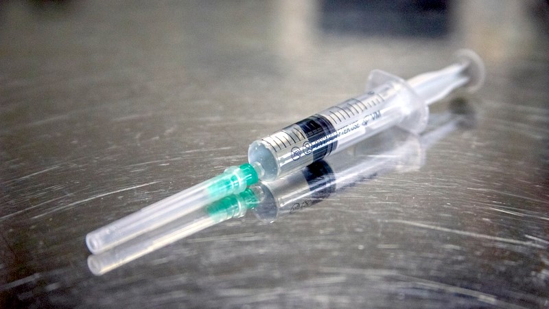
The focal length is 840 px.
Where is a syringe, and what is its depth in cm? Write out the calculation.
Pixel: (308, 143)
Opposite edges: (88, 245), (481, 61)
Apparent span = sqrt((481 - 88)^2 + (245 - 61)^2) = 434 px
Physical span: about 11.5 cm
Depth = focal length * physical span / apparent span = 840 * 11.5 / 434 = 22.3 cm
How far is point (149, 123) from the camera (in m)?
0.249
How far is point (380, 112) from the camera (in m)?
0.234
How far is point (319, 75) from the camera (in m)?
0.286
